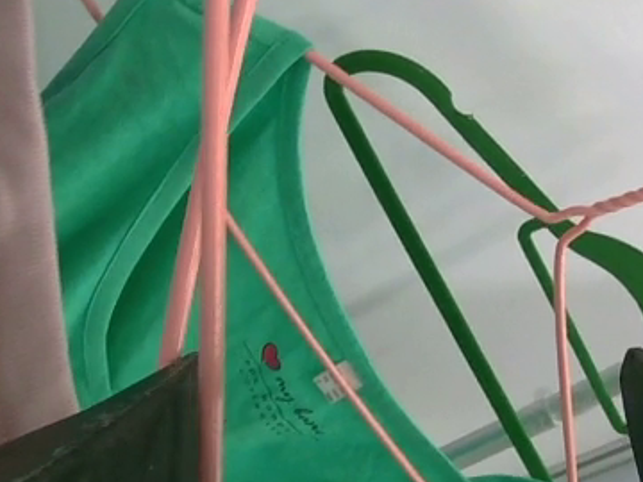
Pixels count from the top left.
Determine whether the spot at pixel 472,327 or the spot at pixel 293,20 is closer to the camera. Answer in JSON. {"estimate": "spot at pixel 293,20"}
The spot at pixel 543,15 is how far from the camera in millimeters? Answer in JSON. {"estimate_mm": 444}
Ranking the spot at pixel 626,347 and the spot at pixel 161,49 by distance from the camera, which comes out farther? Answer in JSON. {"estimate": "spot at pixel 626,347"}
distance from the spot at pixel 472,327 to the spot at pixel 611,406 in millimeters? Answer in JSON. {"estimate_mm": 294}
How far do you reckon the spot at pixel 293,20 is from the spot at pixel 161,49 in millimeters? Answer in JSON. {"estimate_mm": 177}
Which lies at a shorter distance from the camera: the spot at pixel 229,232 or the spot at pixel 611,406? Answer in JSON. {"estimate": "spot at pixel 229,232"}
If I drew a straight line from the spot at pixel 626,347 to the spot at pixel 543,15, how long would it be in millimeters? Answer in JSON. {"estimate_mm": 477}
